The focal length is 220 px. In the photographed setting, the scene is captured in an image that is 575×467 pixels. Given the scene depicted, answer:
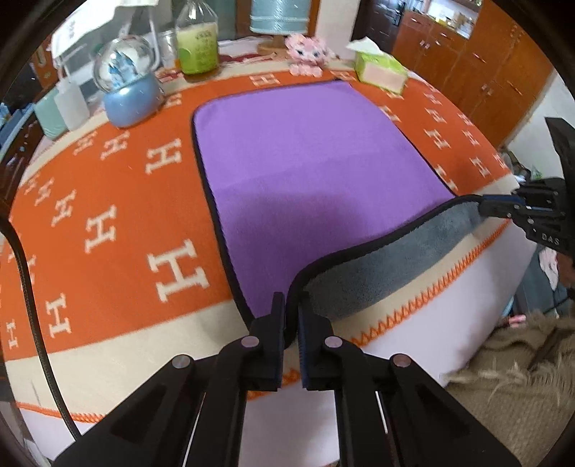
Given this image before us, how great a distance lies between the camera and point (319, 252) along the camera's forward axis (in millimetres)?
184

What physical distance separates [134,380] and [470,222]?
1.233 feet

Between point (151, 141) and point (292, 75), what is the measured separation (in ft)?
0.913

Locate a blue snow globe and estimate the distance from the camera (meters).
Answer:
[127, 86], 0.191 meters

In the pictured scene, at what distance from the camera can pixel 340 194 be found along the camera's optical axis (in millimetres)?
211

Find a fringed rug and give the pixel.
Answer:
(520, 359)

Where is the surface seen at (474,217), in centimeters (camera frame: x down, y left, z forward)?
(-3.1, -22.3, 18.9)

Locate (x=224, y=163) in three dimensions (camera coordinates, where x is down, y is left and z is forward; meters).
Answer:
(-0.084, 0.064, 0.215)

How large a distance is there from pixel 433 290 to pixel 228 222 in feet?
0.686

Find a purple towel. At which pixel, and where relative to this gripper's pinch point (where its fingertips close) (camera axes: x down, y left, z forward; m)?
(306, 161), offset (-0.122, -0.022, 0.094)

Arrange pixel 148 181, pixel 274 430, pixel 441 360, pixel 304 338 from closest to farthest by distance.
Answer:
pixel 304 338, pixel 274 430, pixel 441 360, pixel 148 181

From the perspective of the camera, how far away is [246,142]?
230 millimetres

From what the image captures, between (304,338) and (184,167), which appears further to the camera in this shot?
(184,167)

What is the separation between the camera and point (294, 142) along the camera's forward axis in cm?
23.5

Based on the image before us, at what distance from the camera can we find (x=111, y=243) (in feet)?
0.567

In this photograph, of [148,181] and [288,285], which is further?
[148,181]

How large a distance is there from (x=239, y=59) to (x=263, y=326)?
1.756ft

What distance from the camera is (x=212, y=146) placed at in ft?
0.735

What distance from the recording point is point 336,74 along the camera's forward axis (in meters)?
0.352

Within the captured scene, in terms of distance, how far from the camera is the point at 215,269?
17.4 cm

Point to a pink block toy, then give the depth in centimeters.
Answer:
(306, 54), 29.4 centimeters
